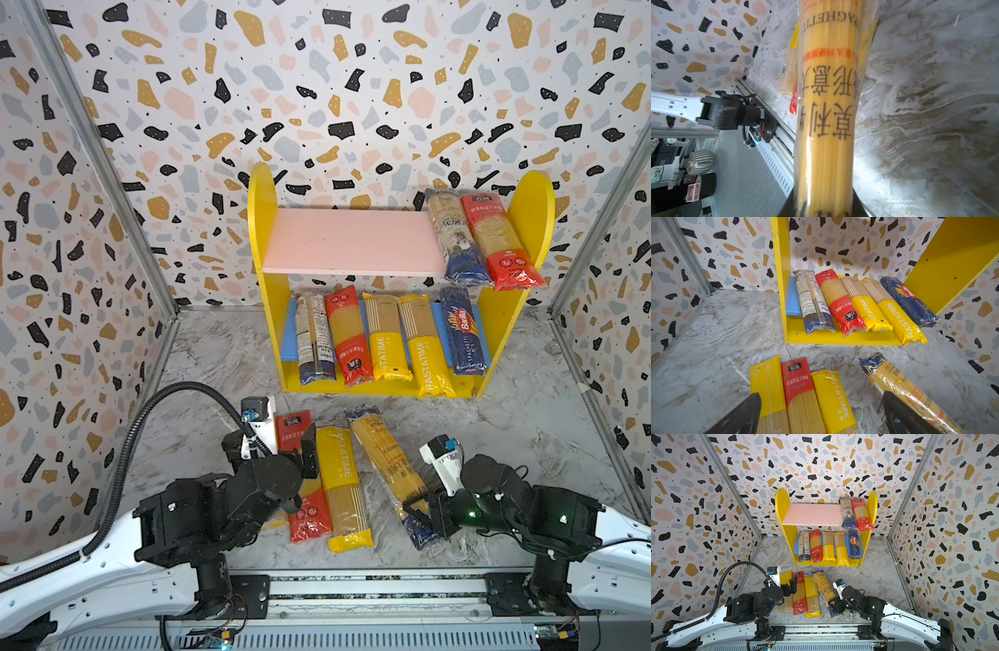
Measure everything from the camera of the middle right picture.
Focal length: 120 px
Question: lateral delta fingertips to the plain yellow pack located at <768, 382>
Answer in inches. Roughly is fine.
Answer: Relative to the jaws, the side-to-side position of the plain yellow pack located at <768, 382> is 6 inches to the left.

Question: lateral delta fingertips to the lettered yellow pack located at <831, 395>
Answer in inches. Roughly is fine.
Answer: Relative to the jaws, the side-to-side position of the lettered yellow pack located at <831, 395> is 1 inch to the right.

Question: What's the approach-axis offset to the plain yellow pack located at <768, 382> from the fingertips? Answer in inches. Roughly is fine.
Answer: Only counting the approach direction, the plain yellow pack located at <768, 382> is forward of the fingertip plane by 7 inches.

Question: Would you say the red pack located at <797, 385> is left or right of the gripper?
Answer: The red pack located at <797, 385> lies to the gripper's left.

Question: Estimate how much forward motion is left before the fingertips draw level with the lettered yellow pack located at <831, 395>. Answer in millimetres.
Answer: Depth-wise, along the approach, the lettered yellow pack located at <831, 395> lies in front of the fingers by 163 millimetres.

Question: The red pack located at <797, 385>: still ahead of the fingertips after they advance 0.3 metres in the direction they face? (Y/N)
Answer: N

